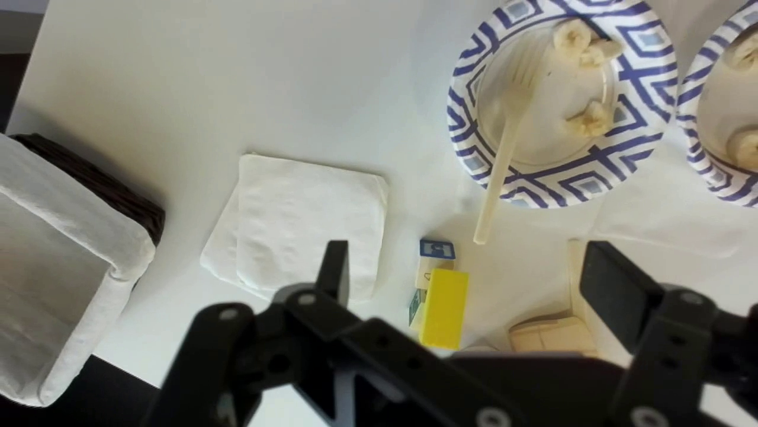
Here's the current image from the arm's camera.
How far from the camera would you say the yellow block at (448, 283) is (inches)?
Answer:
~13.1 inches
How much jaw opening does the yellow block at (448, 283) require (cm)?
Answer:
~3.0 centimeters
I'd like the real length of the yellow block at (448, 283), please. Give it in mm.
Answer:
~63 millimeters
